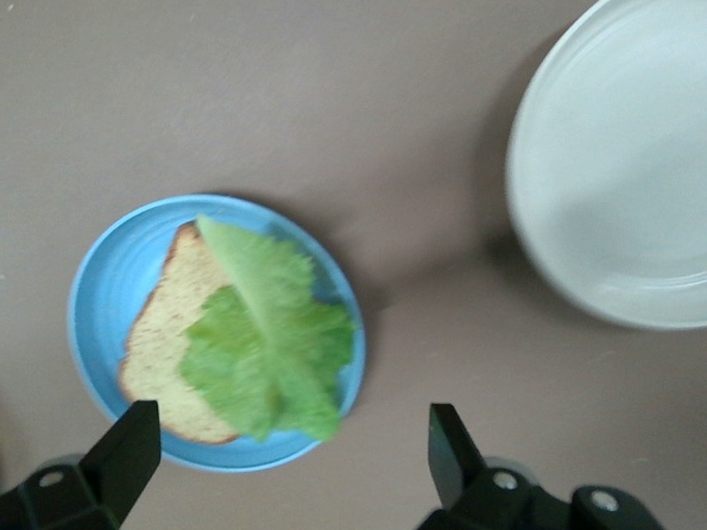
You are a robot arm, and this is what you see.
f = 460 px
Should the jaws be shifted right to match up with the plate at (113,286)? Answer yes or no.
No.
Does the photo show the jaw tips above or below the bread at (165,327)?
Below.
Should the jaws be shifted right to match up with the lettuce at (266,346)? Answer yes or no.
No.
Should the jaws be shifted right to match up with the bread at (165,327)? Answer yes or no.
No.
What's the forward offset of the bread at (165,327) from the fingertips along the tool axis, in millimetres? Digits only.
145
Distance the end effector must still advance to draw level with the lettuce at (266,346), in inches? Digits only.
4.2
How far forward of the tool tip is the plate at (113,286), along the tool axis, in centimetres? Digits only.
15.9
